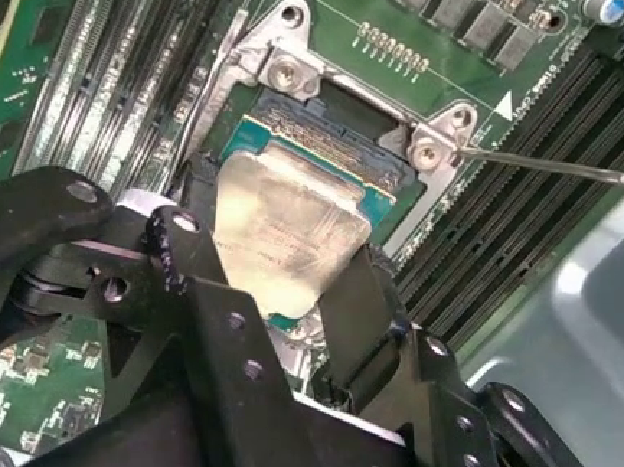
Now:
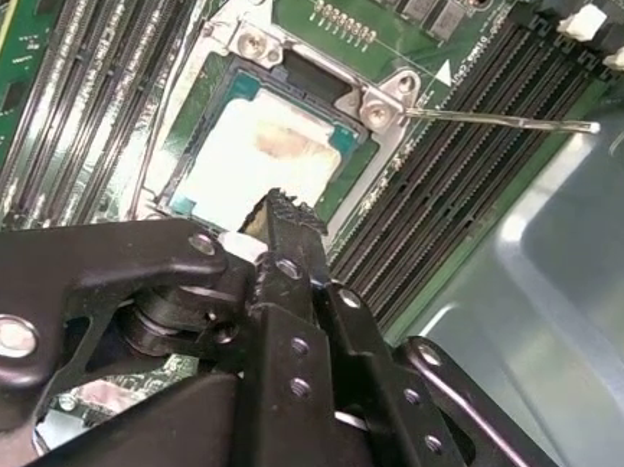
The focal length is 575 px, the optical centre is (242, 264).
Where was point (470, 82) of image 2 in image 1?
[536, 117]
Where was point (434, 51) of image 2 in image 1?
[495, 81]
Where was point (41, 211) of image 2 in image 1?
hidden
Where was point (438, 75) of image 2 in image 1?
[498, 109]
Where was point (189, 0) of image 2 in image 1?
[213, 23]
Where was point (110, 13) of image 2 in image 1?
[119, 38]
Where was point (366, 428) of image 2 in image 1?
on the gripper
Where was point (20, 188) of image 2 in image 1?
hidden
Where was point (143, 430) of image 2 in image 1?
on the gripper
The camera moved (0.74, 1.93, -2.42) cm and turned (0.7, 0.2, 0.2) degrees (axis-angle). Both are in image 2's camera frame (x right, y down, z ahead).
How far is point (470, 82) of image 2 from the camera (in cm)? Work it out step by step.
Match in image 1: (536, 117)
Lens distortion: small
With the camera's turn undone = (536, 117) rotated by (-0.7, -0.2, -0.2) degrees = (532, 124)
Shift in x = 532 - 470 = 62 px
Pixels from centre = 532 - 242 = 290 px
Depth = (focal length · move right - pixels from centre · move ahead) / shift = (575 · 0.74 - 290 · (-2.42)) / 62 = (425.5 - (-701.8)) / 62 = 1127.3 / 62 = 18.2 cm
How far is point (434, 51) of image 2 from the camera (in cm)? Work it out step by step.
Match in image 1: (495, 81)
Lens distortion: small
With the camera's turn undone = (495, 81) rotated by (-0.7, -0.2, -0.2) degrees = (491, 88)
Shift in x = 491 - 434 = 57 px
Pixels from centre = 491 - 242 = 249 px
Depth = (focal length · move right - pixels from centre · move ahead) / shift = (575 · 0.74 - 249 · (-2.42)) / 57 = (425.5 - (-602.58)) / 57 = 1028.08 / 57 = 18.0 cm
